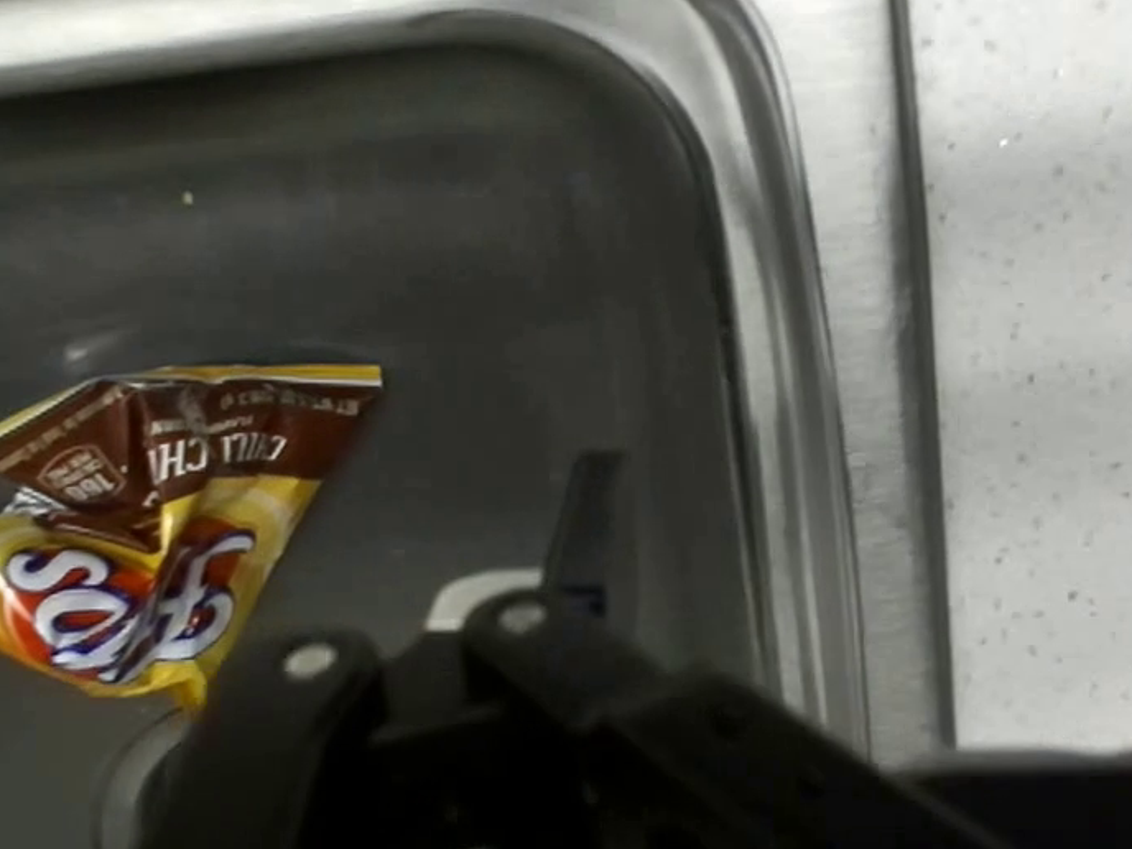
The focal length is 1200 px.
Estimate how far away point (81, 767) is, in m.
0.431
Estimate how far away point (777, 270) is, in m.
0.288
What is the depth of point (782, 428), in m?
0.302
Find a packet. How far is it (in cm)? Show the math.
Position in the image: (168, 461)
Edge pixels: (20, 411), (276, 560)
Size in pixels = sqrt((276 - 20)^2 + (560 - 411)^2) = 296 px
True size ≈ 9.1 cm
Depth = focal length * true size / size in pixels = 1200 * 9.1 / 296 = 36.9 cm
